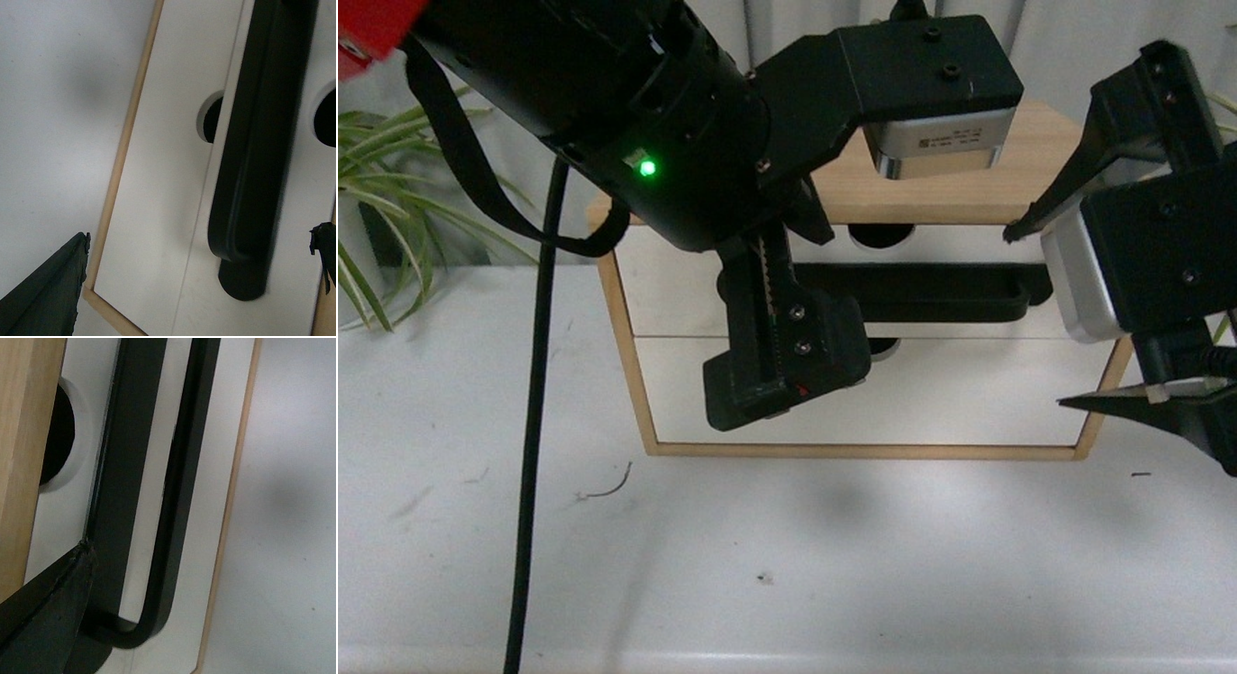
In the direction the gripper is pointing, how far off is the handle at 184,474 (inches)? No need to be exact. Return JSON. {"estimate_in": 2}
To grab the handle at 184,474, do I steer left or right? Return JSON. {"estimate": "left"}
